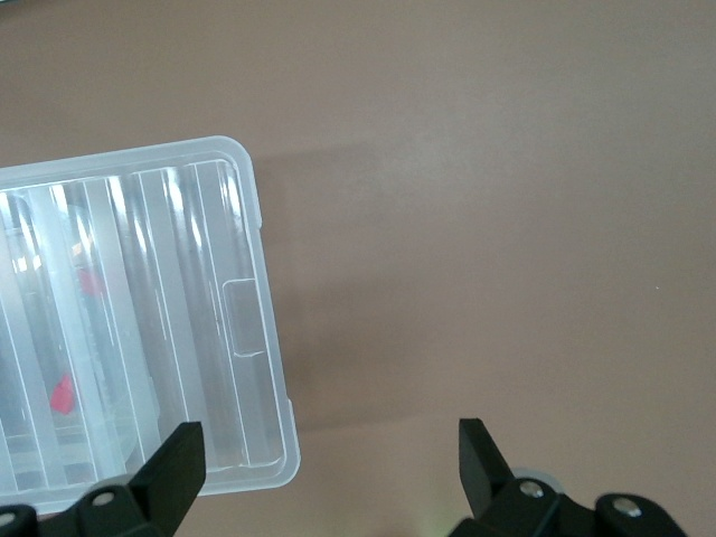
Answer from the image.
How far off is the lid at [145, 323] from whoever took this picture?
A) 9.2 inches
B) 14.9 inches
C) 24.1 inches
C
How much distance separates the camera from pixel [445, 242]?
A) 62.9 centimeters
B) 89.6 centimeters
A
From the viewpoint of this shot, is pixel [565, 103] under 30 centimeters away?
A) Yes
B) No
B
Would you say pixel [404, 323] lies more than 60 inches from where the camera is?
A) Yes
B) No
B
